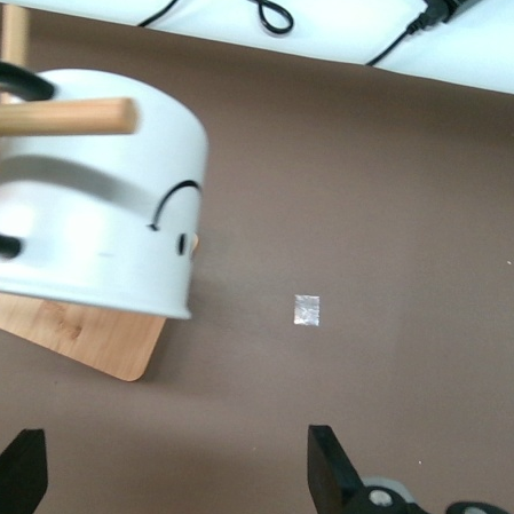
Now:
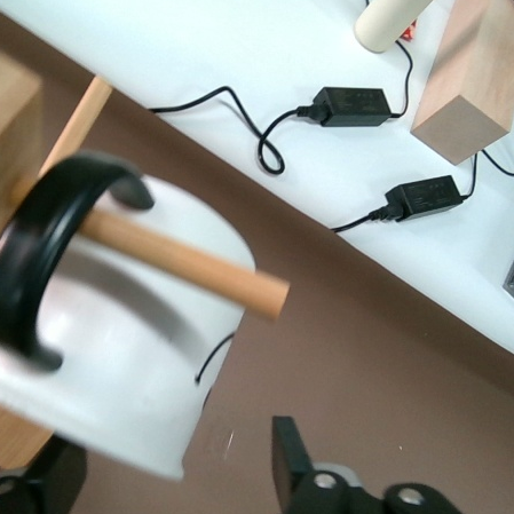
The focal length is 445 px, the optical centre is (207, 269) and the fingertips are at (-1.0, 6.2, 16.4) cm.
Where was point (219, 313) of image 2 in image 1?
[156, 162]
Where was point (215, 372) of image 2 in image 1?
[183, 218]
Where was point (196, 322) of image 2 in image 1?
[125, 175]
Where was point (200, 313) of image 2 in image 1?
[128, 166]
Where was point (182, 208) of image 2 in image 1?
[81, 82]
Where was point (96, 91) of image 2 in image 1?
[14, 11]
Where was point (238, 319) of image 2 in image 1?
[194, 166]
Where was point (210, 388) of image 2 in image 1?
[181, 235]
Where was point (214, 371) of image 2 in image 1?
[179, 217]
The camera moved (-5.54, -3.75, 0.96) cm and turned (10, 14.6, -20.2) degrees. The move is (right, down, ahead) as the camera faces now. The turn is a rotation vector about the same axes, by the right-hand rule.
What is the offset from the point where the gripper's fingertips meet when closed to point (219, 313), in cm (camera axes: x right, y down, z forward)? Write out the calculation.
Same point in image 1: (156, 162)
Lens distortion: small
With the camera's turn undone = (156, 162) rotated by (-10, -14.6, 20.2) degrees = (69, 206)
Shift in x = 69 − 219 = -150 px
Pixels from centre = 69 − 207 = -138 px
Depth = (focal length × move right − pixels from centre × move ahead) / shift = (445 × (-5.54) − (-138) × 0.96) / (-150) = (-2465.3 − (-132.48)) / (-150) = -2332.82 / (-150) = 15.6 cm
Right of the camera = (x − centre x) × depth / focal length = (219 − 207) × 15.6 / 445 = 0.4 cm
Down from the camera = (y − centre y) × depth / focal length = (313 − 269) × 15.6 / 445 = 1.5 cm
Offset = (right, down, depth) − fingertips = (0.4, 1.5, 15.6) − (-1.0, 6.2, 16.4) = (1.4, -4.7, -0.8) cm
Is that point where the fingertips would close? no
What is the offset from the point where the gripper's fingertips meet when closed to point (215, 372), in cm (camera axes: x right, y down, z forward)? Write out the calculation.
Same point in image 1: (183, 218)
Lens distortion: small
With the camera's turn undone = (183, 218) rotated by (-10, -14.6, 20.2) degrees = (74, 268)
Shift in x = 74 − 215 = -141 px
Pixels from centre = 74 − 207 = -133 px
Depth = (focal length × move right − pixels from centre × move ahead) / shift = (445 × (-5.54) − (-133) × 0.96) / (-141) = (-2465.3 − (-127.68)) / (-141) = -2337.62 / (-141) = 16.6 cm
Right of the camera = (x − centre x) × depth / focal length = (215 − 207) × 16.6 / 445 = 0.3 cm
Down from the camera = (y − centre y) × depth / focal length = (372 − 269) × 16.6 / 445 = 3.8 cm
Offset = (right, down, depth) − fingertips = (0.3, 3.8, 16.6) − (-1.0, 6.2, 16.4) = (1.3, -2.4, 0.2) cm
Is that point where the fingertips would close? no
